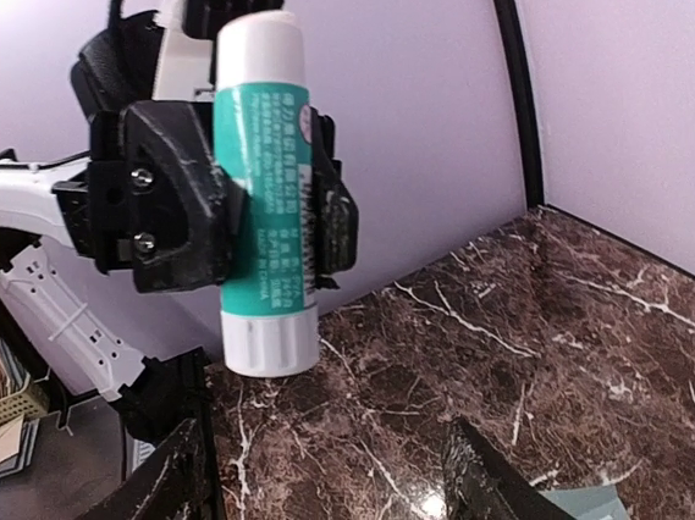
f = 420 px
[request] hand lined up w/ the teal label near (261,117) to within 0.03 meters? True or false?
[reply] false
[request] Is the white cap near (261,44) positioned less than 0.04 meters from the arm's fingertips? True or false?
[reply] false
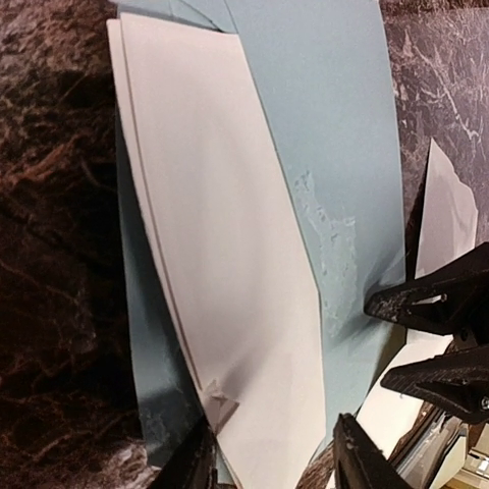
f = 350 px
[request] Is the sheet near (241,292) positioned less than 0.03 meters from the arm's fingertips? True or false?
[reply] false
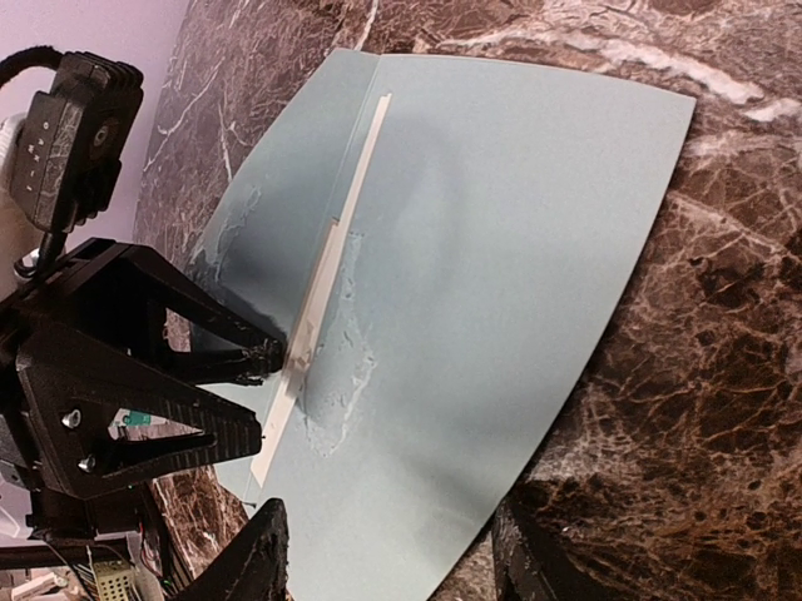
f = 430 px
[request] Is the pale strip positioned less than 0.05 meters from the arm's fingertips? True or false?
[reply] false
